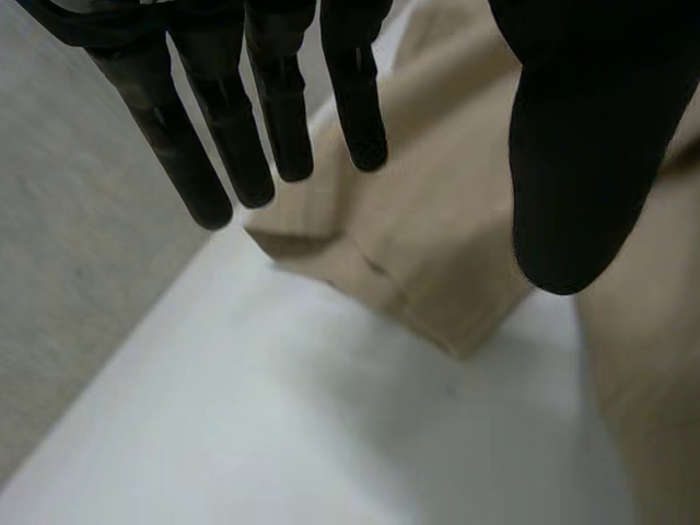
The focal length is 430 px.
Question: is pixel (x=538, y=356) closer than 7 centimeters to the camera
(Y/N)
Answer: N

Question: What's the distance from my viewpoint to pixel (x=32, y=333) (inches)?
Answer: 20.3

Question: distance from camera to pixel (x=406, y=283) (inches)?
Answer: 9.1

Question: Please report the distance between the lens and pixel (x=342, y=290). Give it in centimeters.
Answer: 26.8

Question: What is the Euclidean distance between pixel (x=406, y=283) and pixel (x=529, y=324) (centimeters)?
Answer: 7.6

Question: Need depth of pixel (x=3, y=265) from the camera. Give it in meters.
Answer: 0.495

